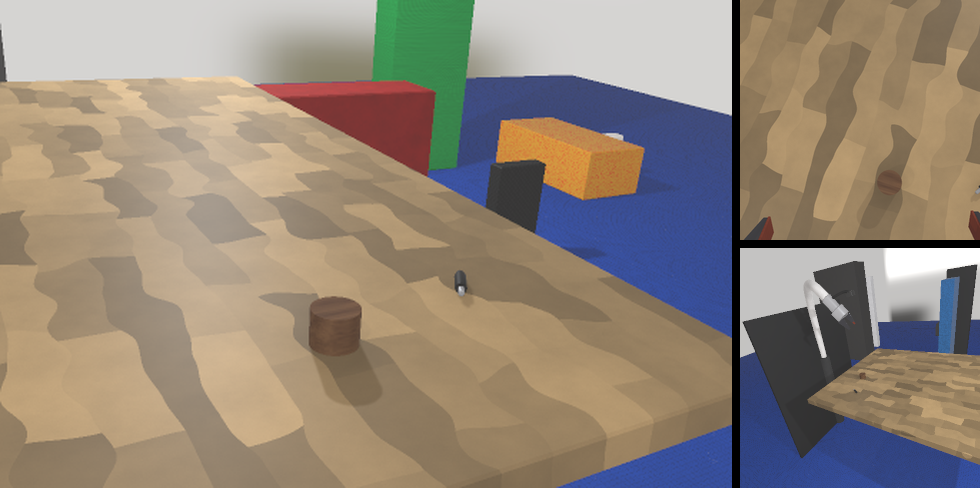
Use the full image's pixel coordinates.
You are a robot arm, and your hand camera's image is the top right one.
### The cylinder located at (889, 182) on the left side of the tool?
No

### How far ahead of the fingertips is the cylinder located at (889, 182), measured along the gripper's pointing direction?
24.5 cm

